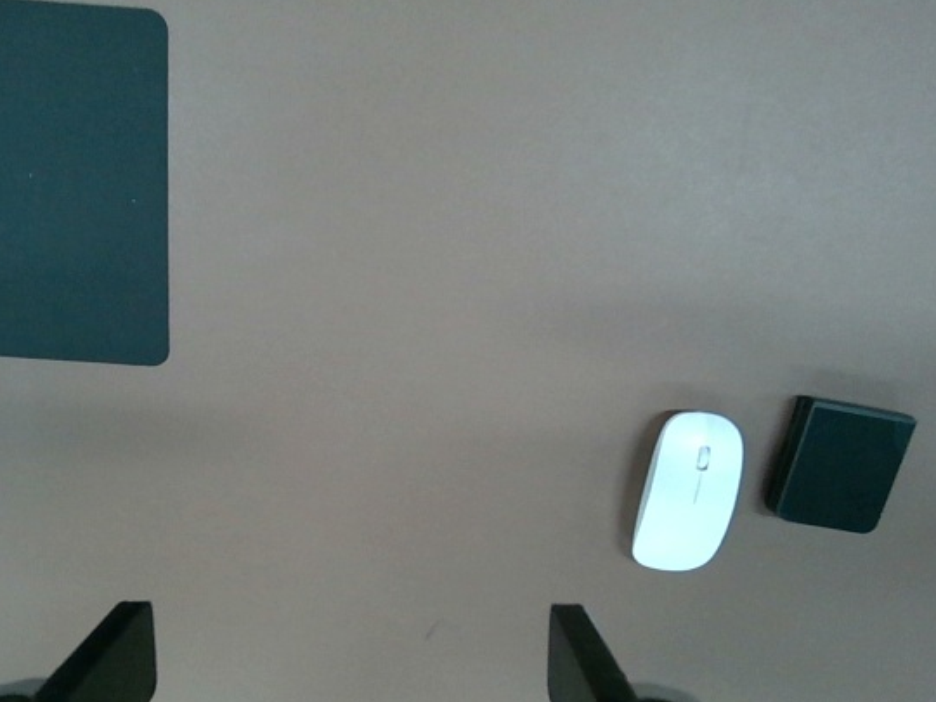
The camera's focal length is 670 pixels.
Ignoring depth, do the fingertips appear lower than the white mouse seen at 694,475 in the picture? yes
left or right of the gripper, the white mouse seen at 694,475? right
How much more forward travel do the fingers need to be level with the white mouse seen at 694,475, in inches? 10.4
